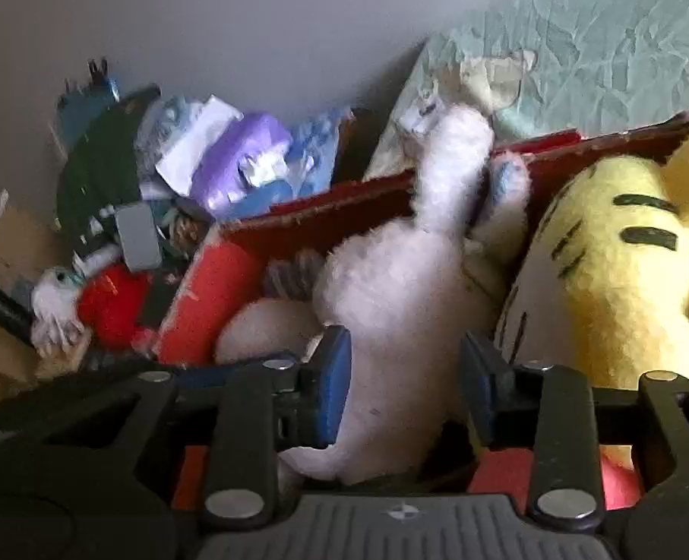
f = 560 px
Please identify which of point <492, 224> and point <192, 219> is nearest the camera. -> It looks like point <492, 224> is nearer.
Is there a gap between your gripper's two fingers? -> Yes, they're open.
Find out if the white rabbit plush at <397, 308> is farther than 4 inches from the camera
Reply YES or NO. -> YES.
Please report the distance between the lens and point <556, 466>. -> Estimated at 2.6 inches.
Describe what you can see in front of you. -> A red-sided box holding plush toys is in front of my open gripper, with a fluffy white long-eared toy in the middle and a yellow one with black stripes on the right. Behind the box on the left is a clutter of items, including something shiny and purple. A crinkled pale green surface is at the upper right, beside a plain grey wall.
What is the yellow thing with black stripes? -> A plush toy, perhaps a tiger.
